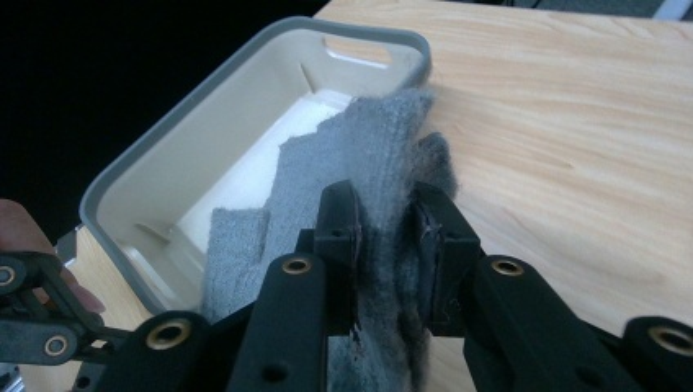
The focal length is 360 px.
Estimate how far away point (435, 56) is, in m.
0.395
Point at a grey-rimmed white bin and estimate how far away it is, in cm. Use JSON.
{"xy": [195, 167], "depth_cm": 35.6}
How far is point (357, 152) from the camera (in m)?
0.120
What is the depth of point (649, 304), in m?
0.206
